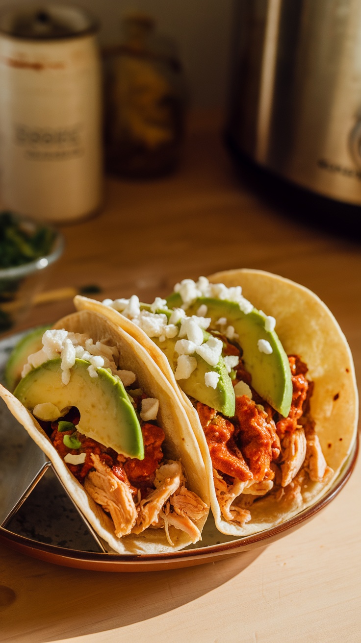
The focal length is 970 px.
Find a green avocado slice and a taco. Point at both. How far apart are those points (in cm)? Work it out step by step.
Green avocado slice: at (90, 402), depth: about 45.4 cm
Taco: at (266, 389), depth: about 49.0 cm
Offset across the image: about 8.6 cm
Depth offset = 49.0 - 45.4 = 3.6 cm
Distance = sqrt(offset across the image^2 + depth offset^2) = sqrt(8.6^2 + 3.6^2) = 9.3 cm
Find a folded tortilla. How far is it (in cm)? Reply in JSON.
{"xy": [323, 371], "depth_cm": 52.5}
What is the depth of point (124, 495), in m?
0.451
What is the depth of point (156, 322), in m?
0.483
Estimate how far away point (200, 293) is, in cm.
52.1
